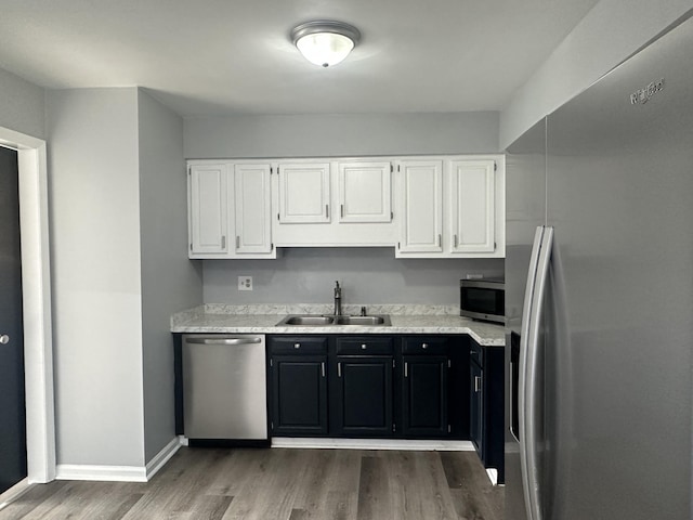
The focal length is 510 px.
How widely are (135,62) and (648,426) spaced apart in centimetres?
287

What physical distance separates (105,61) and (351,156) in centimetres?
179

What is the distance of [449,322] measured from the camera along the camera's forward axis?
3.84 meters

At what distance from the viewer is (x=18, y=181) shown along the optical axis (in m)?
3.11

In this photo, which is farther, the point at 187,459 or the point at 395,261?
the point at 395,261

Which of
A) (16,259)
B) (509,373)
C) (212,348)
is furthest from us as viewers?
(212,348)

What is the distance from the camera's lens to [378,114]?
12.6 feet

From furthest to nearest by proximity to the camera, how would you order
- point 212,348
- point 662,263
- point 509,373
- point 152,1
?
point 212,348 → point 152,1 → point 509,373 → point 662,263

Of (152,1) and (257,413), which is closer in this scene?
(152,1)

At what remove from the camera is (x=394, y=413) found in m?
3.66

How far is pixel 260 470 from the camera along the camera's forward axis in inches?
132

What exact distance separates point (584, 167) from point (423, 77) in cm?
224

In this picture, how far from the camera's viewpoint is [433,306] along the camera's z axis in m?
4.21

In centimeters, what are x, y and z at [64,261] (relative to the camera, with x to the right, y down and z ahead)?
(-178, 1, 320)

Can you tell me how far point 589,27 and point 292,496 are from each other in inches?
114

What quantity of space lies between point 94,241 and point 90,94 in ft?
3.00

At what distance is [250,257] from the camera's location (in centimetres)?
396

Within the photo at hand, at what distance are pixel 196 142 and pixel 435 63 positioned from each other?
2.02 m

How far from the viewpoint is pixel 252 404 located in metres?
3.68

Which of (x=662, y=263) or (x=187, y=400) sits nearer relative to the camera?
(x=662, y=263)

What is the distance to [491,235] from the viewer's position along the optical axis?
382 cm

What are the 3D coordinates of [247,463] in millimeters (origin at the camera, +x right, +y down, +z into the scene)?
(-680, 1393, 3482)

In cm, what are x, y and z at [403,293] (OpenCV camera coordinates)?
(48, 28, 424)
